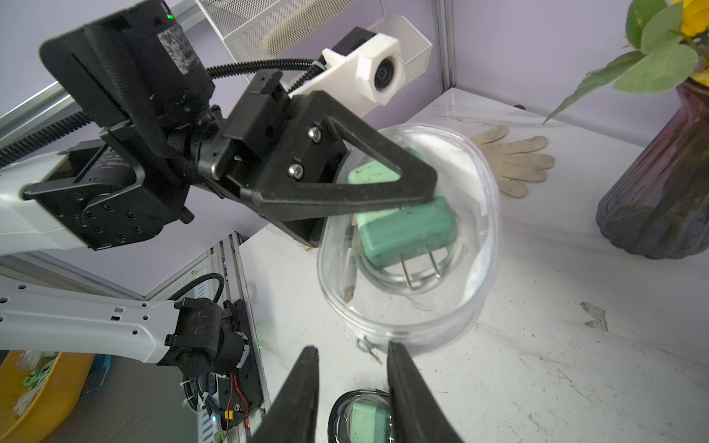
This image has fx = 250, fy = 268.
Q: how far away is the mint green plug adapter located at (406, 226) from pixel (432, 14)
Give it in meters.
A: The straight-line distance between pixel (432, 14) and the mint green plug adapter located at (406, 226) is 0.706 meters.
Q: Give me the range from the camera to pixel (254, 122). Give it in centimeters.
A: In this image, the depth of pixel (254, 122) is roughly 11.9 centimeters.
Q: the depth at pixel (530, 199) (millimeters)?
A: The camera sees pixel (530, 199) at a depth of 422 millimeters.
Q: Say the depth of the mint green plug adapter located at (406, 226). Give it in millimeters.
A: The camera sees the mint green plug adapter located at (406, 226) at a depth of 107 millimeters.
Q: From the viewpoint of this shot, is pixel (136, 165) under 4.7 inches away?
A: No.
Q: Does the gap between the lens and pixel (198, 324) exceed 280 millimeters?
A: Yes.
